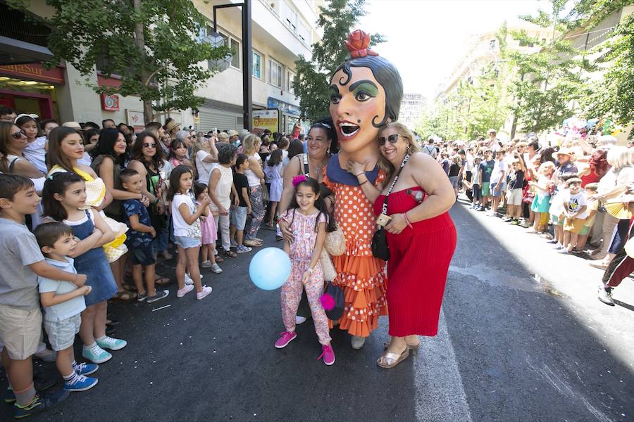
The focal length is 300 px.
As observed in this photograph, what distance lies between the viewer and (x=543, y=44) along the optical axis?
1483cm

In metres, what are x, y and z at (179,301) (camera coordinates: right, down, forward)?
(-1.52, 1.00, 3.36)

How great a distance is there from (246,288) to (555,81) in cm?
1698

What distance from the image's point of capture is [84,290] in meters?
2.04

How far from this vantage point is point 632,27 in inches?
243

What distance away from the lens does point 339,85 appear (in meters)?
2.32

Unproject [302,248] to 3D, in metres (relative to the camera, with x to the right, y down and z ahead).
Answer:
(-0.11, 0.30, 2.41)

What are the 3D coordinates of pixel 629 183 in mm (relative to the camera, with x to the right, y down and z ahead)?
(4064, -353, 3953)

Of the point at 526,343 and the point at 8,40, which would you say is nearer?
the point at 526,343

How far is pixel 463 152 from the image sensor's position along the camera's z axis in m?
10.6

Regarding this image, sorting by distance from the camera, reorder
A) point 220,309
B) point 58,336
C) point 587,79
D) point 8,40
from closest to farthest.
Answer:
point 58,336, point 220,309, point 8,40, point 587,79

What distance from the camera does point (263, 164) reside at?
23.5ft

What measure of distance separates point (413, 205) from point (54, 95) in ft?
32.3

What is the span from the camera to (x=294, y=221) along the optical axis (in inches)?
95.9

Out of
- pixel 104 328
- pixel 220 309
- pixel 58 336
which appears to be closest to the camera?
pixel 58 336

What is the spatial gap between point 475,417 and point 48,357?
3.22 meters

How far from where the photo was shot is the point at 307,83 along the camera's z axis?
19.3m

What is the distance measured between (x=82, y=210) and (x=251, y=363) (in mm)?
1740

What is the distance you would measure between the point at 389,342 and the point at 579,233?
4.84 meters

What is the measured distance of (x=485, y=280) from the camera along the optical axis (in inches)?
166

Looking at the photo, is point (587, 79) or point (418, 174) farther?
point (587, 79)

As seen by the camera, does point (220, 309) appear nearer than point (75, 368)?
No

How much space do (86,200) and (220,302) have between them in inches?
66.9
